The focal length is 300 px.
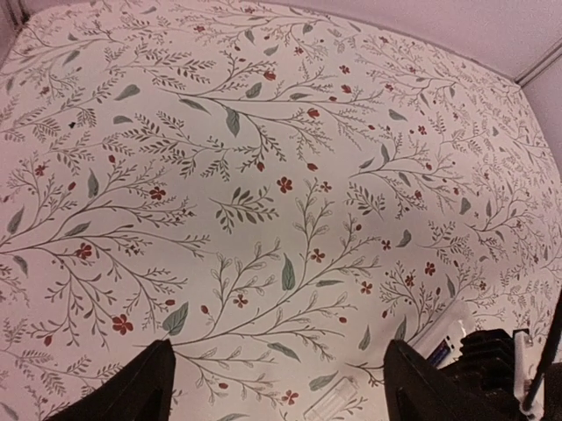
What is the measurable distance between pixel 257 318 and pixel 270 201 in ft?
0.375

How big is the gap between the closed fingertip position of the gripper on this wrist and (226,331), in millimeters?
170

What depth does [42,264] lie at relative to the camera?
219 mm

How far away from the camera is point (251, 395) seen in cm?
23.1

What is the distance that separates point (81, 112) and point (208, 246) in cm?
21.3

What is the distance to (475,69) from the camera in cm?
52.4

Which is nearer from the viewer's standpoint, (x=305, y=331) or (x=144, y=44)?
(x=305, y=331)

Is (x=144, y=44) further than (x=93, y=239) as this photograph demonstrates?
Yes

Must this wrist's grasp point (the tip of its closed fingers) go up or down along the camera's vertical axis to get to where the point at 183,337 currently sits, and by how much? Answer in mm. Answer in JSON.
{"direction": "down", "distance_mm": 62}

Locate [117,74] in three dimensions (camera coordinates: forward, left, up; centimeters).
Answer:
(30.3, 19.5, 15.8)

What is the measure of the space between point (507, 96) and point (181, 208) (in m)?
0.740

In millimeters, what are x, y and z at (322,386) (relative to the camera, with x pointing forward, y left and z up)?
(248, -42, -171)

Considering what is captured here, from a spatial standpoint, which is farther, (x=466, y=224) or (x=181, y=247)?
(x=466, y=224)

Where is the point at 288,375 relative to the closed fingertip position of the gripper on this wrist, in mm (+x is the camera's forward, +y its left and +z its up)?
(152, -9, -103)

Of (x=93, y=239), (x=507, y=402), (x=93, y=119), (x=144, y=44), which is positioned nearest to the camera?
(x=507, y=402)

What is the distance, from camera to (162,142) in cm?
29.0

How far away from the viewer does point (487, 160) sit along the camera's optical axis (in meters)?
0.420

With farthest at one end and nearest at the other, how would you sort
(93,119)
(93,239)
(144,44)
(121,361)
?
(144,44), (93,119), (93,239), (121,361)

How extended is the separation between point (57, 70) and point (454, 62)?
69.5cm

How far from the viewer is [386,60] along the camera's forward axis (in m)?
0.430

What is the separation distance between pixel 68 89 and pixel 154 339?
299mm

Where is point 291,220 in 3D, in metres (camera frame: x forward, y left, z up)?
(0.296, -0.013, -0.014)

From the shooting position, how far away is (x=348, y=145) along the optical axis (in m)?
0.346

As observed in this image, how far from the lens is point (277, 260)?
0.280 meters

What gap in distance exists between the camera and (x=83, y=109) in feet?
0.915

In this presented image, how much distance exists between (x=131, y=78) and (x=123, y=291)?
24.2 centimetres

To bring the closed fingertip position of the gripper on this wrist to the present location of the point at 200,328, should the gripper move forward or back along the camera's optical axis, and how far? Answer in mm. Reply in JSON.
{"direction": "forward", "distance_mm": 149}
